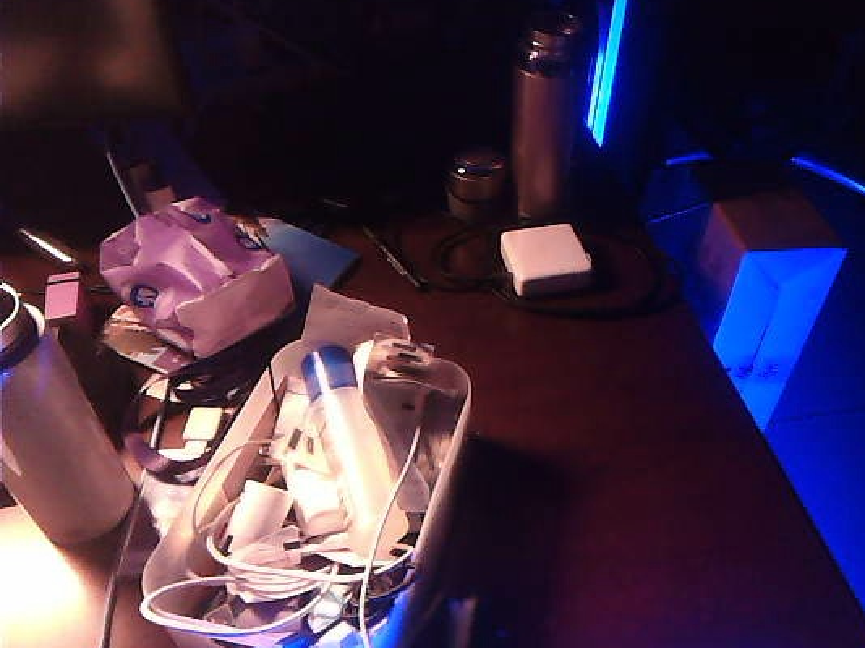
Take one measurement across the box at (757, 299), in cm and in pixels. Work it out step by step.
Real size ≈ 14.9 cm
Edges: (693, 270), (812, 325)
Size in the image = sqrt((812 - 693)^2 + (325 - 270)^2) = 131 px
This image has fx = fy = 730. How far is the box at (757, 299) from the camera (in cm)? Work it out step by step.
Depth = focal length * real size / size in the image = 730 * 14.9 / 131 = 83.0 cm
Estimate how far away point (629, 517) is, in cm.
56.6
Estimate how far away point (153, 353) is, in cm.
64.5
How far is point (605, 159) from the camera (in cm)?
93.1
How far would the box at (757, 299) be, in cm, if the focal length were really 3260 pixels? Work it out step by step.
Depth = focal length * real size / size in the image = 3260 * 14.9 / 131 = 370.8 cm
